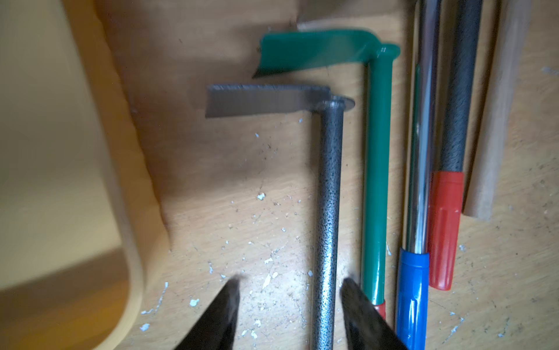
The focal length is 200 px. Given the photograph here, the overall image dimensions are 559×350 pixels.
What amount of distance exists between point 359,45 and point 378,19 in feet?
0.224

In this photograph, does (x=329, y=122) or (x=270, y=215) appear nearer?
(x=329, y=122)

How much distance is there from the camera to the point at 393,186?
0.208m

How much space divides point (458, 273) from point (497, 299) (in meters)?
0.061

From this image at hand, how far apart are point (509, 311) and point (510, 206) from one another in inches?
4.61

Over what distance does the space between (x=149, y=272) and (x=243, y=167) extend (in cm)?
10.3

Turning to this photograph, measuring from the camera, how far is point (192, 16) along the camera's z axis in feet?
0.591

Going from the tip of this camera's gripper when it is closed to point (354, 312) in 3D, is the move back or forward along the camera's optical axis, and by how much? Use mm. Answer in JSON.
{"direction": "back", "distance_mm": 21}

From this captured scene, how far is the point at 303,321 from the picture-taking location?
203mm

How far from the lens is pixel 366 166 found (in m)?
0.189

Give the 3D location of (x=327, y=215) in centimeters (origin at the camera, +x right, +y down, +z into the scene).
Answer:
(3.7, 3.2, 17.2)

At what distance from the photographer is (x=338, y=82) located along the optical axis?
0.197 meters

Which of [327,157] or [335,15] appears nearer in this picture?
[327,157]

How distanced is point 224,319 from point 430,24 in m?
0.260

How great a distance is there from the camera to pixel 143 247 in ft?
0.415

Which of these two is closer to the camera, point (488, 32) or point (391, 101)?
point (391, 101)

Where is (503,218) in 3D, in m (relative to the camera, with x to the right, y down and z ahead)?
(0.252, 0.045, 0.226)

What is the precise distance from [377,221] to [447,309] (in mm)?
143

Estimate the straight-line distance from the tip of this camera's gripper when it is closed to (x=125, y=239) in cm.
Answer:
9.9

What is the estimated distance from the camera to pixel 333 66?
0.195 m

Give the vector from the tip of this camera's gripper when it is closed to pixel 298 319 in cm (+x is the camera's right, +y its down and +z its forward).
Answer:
(1.3, 8.7, 10.7)

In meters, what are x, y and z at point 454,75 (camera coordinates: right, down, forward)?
(0.163, -0.092, 0.190)

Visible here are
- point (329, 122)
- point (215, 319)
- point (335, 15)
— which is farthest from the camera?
point (335, 15)

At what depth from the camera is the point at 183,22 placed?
7.06 inches

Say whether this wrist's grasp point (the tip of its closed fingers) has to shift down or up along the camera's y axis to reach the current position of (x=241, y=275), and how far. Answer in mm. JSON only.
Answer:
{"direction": "down", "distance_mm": 41}

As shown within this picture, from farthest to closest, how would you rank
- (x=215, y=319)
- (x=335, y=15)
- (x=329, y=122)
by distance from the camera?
1. (x=335, y=15)
2. (x=329, y=122)
3. (x=215, y=319)

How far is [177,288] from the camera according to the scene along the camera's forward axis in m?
0.187
